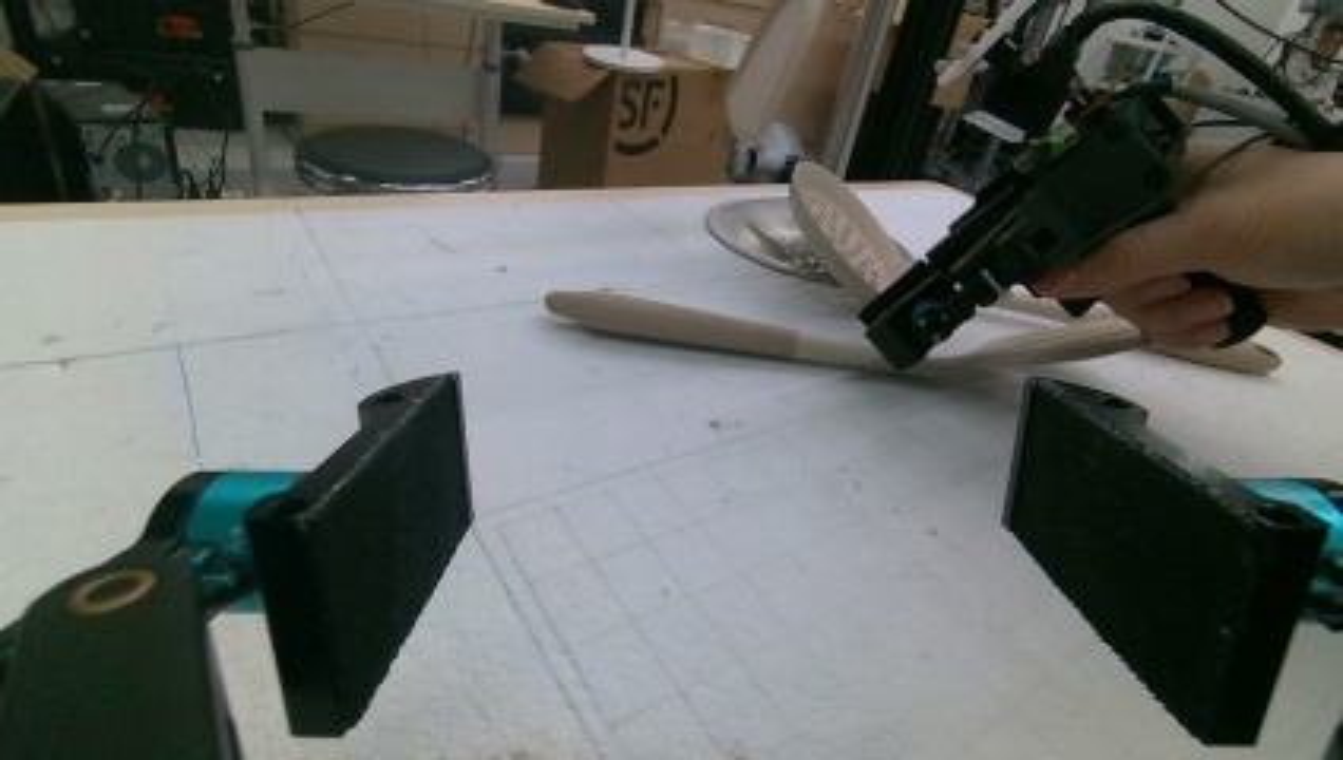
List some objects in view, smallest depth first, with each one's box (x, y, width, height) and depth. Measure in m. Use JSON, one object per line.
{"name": "beige plastic spatula", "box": [545, 291, 725, 86], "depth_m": 0.316}
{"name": "beige slotted spatula", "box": [789, 162, 494, 212], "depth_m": 0.420}
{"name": "black round stool", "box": [295, 127, 202, 66], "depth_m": 1.067}
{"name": "cardboard box", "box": [516, 44, 216, 146], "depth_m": 1.802}

